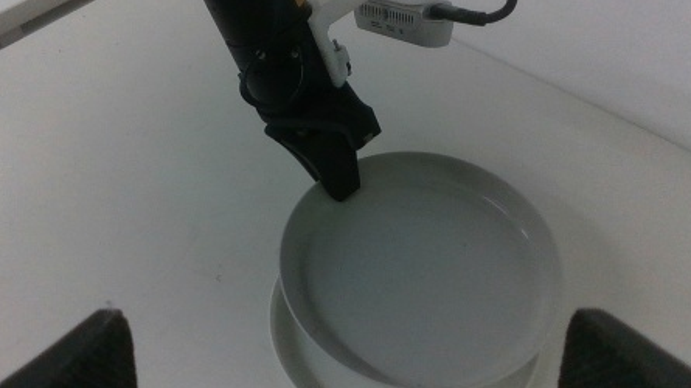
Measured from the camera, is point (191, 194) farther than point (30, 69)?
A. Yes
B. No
B
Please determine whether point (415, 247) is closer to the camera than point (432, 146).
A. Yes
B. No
A
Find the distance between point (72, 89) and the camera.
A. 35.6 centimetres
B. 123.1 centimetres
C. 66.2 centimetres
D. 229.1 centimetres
C
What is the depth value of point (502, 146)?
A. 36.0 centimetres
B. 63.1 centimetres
B
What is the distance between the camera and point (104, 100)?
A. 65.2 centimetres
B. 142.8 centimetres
A
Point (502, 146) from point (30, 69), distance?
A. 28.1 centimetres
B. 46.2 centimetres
B
